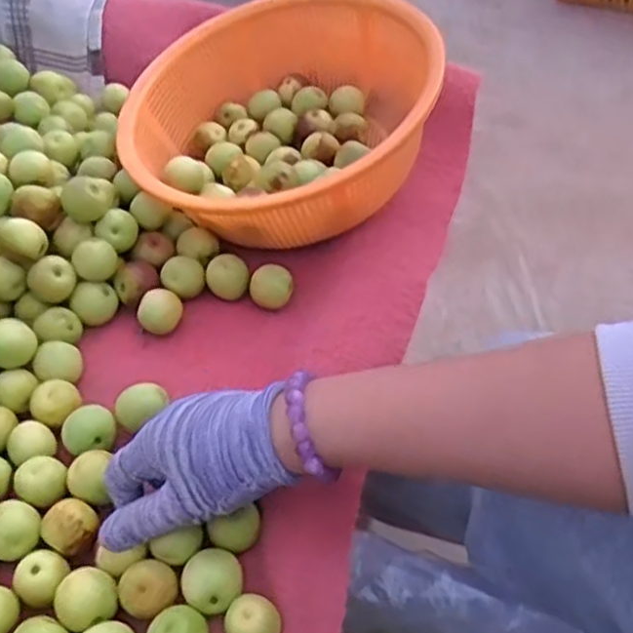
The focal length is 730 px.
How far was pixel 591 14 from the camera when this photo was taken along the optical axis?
1497 millimetres

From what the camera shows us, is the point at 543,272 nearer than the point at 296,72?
No

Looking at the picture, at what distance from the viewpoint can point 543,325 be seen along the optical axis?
100.9cm

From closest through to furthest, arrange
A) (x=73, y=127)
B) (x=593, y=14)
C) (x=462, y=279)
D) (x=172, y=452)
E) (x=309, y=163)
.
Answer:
(x=172, y=452), (x=309, y=163), (x=73, y=127), (x=462, y=279), (x=593, y=14)

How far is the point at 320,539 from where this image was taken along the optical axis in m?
0.428

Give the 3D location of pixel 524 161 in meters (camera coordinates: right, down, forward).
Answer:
(0.366, -0.273, 1.293)

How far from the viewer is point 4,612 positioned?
401 mm

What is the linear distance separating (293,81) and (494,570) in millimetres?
450

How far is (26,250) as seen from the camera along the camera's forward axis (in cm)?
52.9

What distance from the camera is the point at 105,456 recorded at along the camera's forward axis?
457 millimetres

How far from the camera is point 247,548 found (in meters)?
0.429

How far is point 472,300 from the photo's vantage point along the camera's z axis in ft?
3.436

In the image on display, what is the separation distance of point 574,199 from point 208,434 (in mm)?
1027

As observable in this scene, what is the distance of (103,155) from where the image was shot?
2.016 feet

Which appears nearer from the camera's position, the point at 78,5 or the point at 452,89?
the point at 452,89

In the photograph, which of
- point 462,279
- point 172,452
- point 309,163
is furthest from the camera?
point 462,279

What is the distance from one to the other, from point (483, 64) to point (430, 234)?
1.004m

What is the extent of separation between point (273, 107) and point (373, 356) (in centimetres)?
29.0

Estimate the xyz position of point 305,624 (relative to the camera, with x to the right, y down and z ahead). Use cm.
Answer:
(-0.6, 17.5, 41.0)

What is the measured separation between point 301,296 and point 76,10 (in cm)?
37.9

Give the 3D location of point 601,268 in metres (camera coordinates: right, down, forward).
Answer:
(0.427, -0.072, 1.096)

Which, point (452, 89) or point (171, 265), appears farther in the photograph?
point (452, 89)

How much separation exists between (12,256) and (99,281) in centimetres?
6.3
